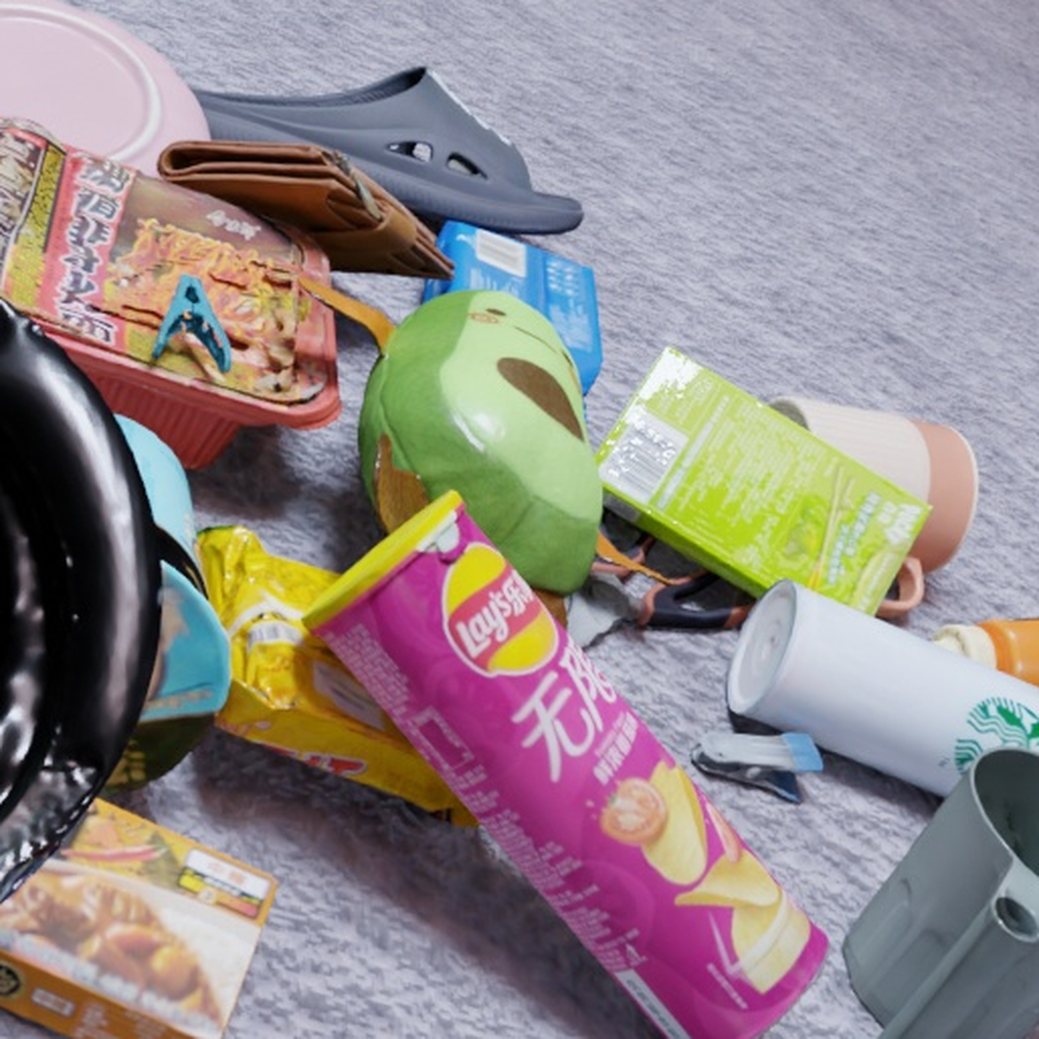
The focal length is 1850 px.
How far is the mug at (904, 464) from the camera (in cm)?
99.2
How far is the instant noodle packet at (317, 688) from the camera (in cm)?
70.7
